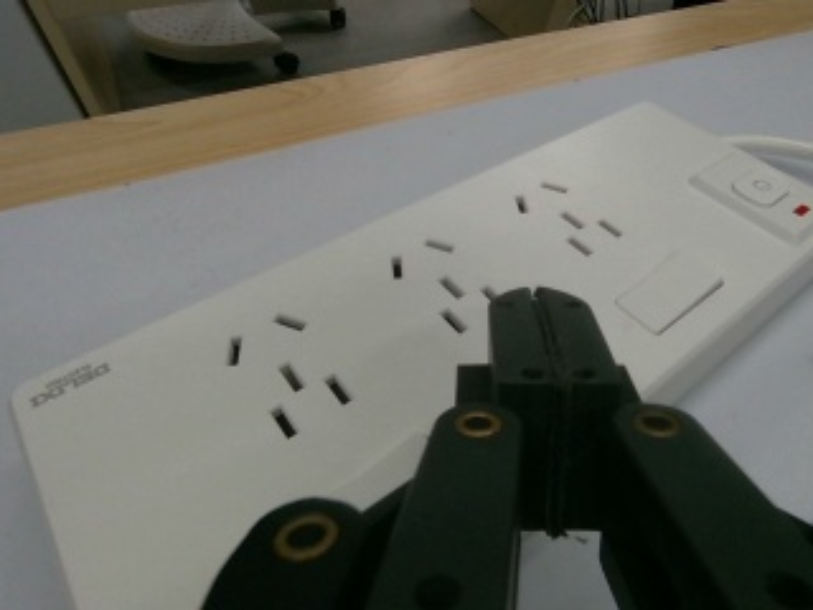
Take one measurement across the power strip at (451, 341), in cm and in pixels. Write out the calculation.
Physical size ≈ 21.1 cm
Edge pixels: (50, 517), (806, 186)
Apparent size = √((806 − 50)² + (517 − 186)²) = 825 px
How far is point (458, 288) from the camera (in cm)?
14.0
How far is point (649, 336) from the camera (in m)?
0.132
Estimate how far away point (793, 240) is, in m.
0.158
